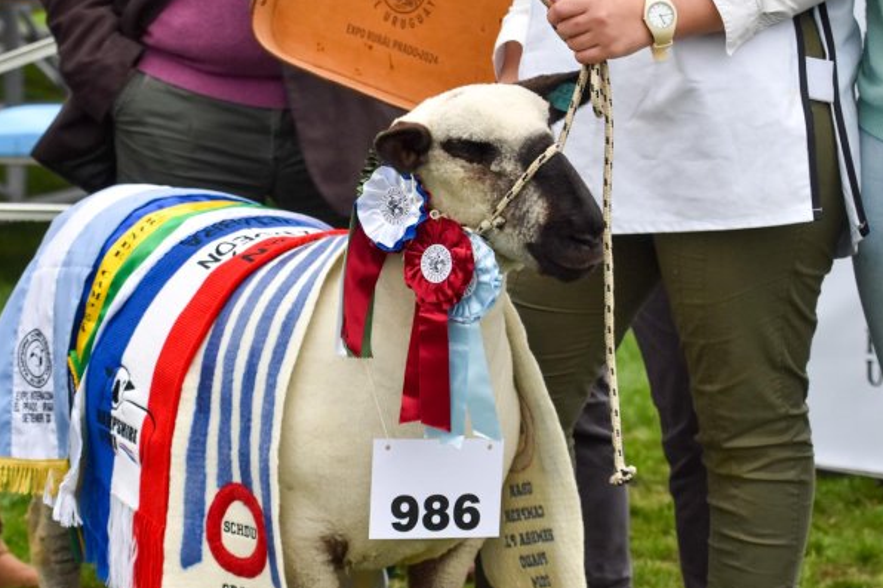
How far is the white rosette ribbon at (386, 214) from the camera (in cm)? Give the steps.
Edges: (391, 166), (391, 252)
Actual size ≈ 15.1 cm
Size in the image = 252 − 166 = 86 px
Focal length ≈ 1760 px
Depth = focal length × actual size ÷ size in the image = 1760 × 15.1 ÷ 86 = 309.0 cm
